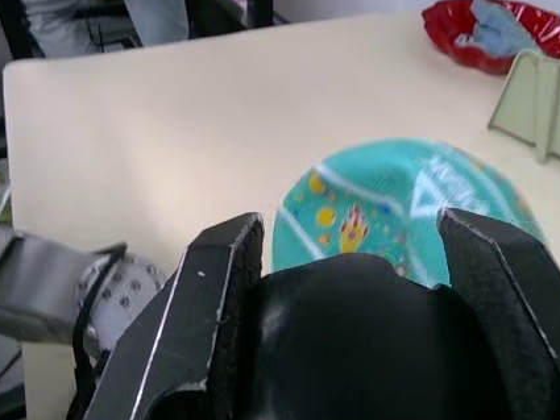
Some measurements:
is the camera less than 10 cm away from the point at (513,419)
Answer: Yes
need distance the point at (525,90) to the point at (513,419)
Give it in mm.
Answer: About 539 mm
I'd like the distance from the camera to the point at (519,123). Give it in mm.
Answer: About 549 mm
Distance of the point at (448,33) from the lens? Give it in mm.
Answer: About 747 mm
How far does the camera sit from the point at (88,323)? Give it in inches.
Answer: About 11.9 in
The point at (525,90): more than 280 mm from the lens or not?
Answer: Yes
